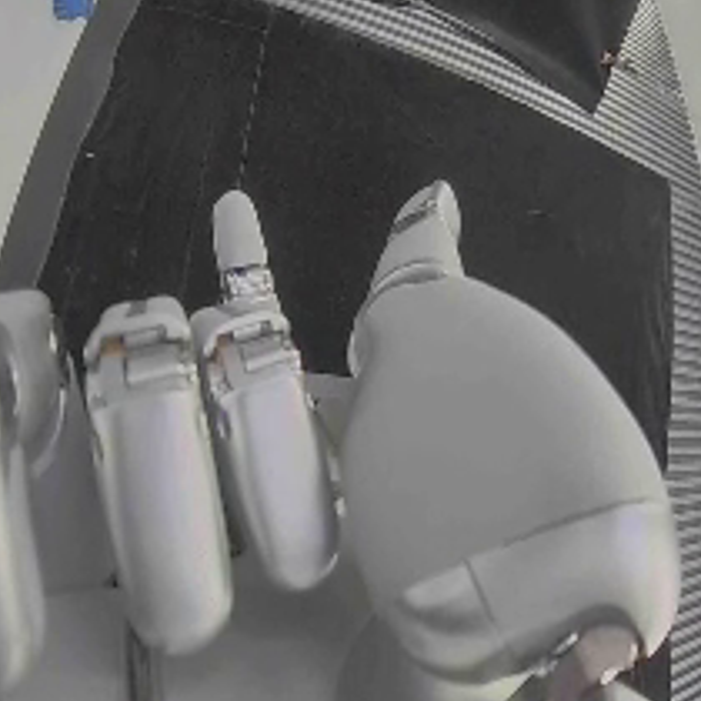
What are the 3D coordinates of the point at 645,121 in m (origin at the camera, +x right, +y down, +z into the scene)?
(1.069, -0.626, 1.311)

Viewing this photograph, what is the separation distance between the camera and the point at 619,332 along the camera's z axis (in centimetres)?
100.8

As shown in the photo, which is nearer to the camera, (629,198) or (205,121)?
(205,121)

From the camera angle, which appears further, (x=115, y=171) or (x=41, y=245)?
(x=115, y=171)

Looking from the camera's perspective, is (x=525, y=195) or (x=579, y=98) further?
(x=579, y=98)

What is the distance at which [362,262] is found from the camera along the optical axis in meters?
0.828

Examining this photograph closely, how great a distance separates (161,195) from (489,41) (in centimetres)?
89.6

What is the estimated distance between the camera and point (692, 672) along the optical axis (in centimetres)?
100.5

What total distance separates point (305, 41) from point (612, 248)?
33.58 inches

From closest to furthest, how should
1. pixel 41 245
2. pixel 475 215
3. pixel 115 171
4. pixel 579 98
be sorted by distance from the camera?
pixel 41 245, pixel 115 171, pixel 475 215, pixel 579 98

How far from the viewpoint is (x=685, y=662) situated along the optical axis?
100.4cm

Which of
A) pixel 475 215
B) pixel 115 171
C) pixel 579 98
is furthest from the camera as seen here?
pixel 579 98

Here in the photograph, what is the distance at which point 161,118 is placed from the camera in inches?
28.37

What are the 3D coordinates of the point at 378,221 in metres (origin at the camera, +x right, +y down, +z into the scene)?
(0.053, -0.195, 0.840)

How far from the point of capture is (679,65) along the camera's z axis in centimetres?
149.3

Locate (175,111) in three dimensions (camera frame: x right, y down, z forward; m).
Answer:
(-0.322, -0.333, 0.728)

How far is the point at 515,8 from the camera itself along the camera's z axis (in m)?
0.979

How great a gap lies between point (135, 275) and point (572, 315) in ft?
2.980

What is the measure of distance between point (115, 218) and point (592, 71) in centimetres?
129.9

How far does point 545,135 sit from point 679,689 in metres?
1.319

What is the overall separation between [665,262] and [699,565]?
0.744m

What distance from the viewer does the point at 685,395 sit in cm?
113.6

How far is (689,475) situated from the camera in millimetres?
1097
